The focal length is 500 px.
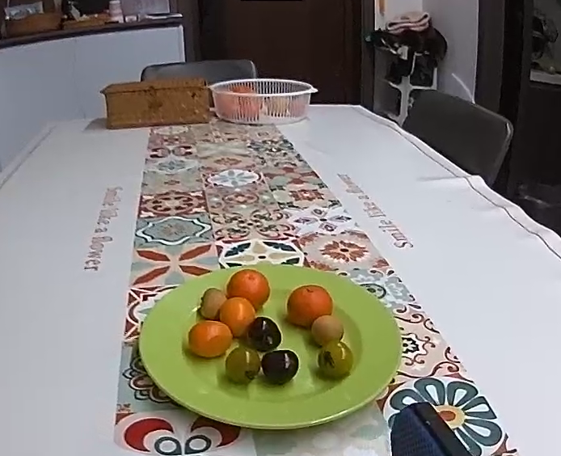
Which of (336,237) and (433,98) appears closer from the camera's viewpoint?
(336,237)

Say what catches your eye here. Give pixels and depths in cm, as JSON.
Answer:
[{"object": "green plate", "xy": [369, 362], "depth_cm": 39.1}, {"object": "wicker box", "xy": [156, 103], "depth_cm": 116.5}, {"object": "white basket", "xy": [261, 99], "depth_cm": 114.7}]

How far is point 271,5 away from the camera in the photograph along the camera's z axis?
2.479 m

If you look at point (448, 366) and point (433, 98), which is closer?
point (448, 366)

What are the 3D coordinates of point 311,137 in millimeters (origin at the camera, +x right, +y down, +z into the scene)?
(72, -199, 1084)

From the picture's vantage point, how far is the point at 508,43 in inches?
76.93

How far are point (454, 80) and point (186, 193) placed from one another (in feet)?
6.256

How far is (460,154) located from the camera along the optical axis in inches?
37.56

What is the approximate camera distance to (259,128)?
3.796 ft

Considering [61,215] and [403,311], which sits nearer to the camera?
[403,311]

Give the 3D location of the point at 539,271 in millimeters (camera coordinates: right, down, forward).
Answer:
(335, 48, 573)

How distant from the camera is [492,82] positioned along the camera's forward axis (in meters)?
2.019

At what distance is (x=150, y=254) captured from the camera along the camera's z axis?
1.900 ft

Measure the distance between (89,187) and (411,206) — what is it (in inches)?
20.56

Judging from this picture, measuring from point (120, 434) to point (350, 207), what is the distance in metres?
0.493

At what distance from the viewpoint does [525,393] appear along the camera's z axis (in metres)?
0.377

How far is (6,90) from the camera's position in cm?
189.2

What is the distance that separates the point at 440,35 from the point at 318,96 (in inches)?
30.93
